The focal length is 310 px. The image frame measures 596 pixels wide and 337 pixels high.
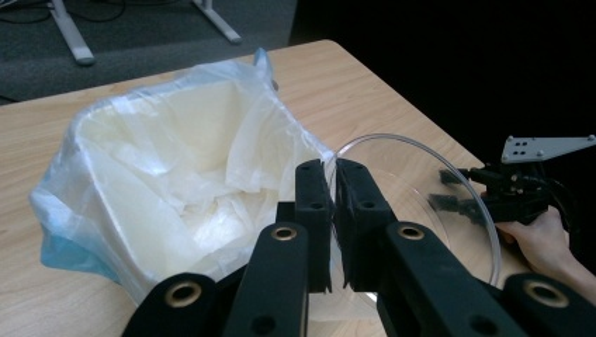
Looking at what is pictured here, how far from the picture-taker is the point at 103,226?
185 millimetres

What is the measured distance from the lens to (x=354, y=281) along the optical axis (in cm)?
8.3

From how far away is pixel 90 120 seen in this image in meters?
0.221

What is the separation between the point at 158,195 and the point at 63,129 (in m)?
0.217

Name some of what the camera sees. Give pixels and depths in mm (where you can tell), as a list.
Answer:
- bin [182,148]: 296 mm
- clear plastic cup [415,174]

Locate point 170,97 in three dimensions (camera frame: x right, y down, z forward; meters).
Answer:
(-0.107, -0.060, 0.256)

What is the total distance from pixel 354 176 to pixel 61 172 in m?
0.201

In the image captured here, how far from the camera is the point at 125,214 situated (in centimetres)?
19.3

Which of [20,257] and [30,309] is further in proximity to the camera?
[20,257]

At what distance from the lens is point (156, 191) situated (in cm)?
27.2

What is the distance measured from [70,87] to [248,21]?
1.120 m

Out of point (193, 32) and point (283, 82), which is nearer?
point (283, 82)

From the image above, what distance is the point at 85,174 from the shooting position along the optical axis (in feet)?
0.632

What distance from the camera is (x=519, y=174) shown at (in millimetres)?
362

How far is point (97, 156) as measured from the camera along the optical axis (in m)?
0.206

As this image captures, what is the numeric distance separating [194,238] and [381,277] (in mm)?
277

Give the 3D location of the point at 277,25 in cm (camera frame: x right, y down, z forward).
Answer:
(-13.8, -95.4, 202.8)

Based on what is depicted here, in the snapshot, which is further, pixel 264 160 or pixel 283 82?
pixel 283 82
